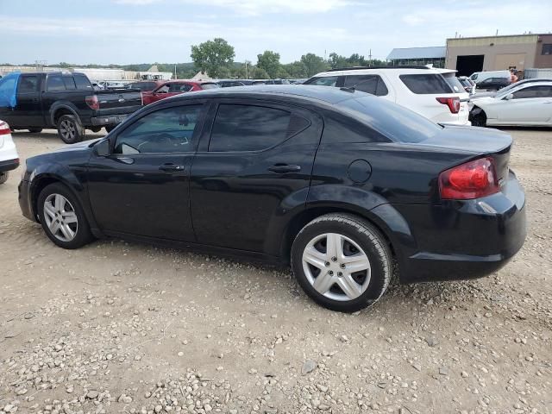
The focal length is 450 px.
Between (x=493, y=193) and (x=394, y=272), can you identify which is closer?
(x=493, y=193)

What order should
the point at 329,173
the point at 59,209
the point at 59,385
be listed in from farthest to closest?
1. the point at 59,209
2. the point at 329,173
3. the point at 59,385

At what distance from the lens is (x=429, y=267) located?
2973mm

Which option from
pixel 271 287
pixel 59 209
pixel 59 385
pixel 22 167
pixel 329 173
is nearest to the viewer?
pixel 59 385

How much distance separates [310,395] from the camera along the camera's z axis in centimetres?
252

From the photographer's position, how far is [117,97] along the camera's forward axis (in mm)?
11578

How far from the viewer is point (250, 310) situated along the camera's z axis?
3.37 meters

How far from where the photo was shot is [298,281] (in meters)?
3.38

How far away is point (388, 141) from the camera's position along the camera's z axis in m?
3.11

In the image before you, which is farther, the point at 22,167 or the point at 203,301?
the point at 22,167

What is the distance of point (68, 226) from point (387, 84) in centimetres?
644

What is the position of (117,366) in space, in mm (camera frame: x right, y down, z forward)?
(-975, 985, 2787)

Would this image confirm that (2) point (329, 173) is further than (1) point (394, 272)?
No

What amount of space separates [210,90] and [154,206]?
3.63ft

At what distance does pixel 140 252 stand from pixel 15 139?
1039cm

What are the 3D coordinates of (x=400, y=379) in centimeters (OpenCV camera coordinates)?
(72, 100, 262)

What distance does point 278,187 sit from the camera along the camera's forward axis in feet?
10.9

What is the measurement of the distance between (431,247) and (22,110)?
12275mm

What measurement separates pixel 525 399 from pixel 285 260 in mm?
1776

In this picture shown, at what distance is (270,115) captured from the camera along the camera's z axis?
11.4 ft

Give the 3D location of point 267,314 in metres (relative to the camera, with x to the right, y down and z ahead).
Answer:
(-0.06, 0.79, 3.32)

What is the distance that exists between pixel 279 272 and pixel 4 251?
2.85 meters

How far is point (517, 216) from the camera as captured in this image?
9.77 feet
